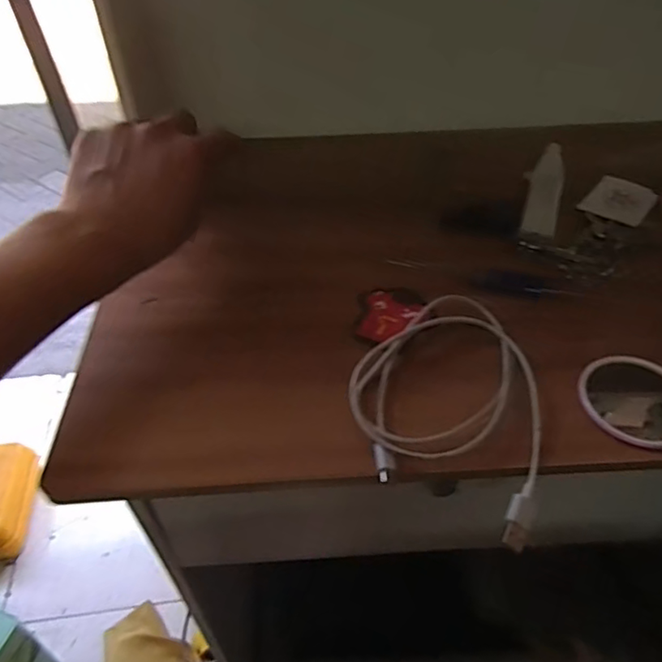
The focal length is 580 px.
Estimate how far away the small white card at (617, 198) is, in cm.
47.8
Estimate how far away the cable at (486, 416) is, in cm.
34.1
